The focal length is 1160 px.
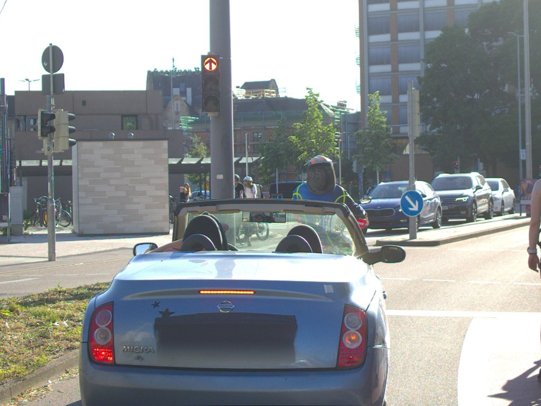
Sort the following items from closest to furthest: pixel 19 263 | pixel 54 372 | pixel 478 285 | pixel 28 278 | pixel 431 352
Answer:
pixel 54 372
pixel 431 352
pixel 478 285
pixel 28 278
pixel 19 263

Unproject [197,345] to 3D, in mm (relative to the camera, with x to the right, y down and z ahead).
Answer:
(-373, 728, 5953)

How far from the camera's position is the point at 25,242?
29566mm

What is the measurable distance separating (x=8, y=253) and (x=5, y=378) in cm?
1873

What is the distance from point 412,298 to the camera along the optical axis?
49.7 feet

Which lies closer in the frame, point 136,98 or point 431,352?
point 431,352

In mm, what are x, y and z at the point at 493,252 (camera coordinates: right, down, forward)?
(4571, 1018, 23783)

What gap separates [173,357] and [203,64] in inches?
429

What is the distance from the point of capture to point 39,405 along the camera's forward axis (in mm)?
7866

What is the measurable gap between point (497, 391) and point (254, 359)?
11.0ft

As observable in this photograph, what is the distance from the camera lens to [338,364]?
5.81m

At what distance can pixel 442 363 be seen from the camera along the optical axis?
32.8 ft

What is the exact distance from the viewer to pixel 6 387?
7.97m

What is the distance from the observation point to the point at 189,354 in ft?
19.3

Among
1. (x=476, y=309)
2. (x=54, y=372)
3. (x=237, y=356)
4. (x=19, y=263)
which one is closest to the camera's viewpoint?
(x=237, y=356)

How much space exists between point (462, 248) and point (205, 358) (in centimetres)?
1945

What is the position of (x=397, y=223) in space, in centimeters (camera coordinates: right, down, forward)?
(352, 56, 3210)

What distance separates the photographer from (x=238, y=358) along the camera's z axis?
5.88 m

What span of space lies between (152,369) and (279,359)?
64 centimetres

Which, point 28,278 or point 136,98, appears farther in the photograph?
point 136,98

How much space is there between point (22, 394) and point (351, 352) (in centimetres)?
286

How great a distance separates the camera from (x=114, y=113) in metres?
72.1

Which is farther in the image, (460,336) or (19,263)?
(19,263)
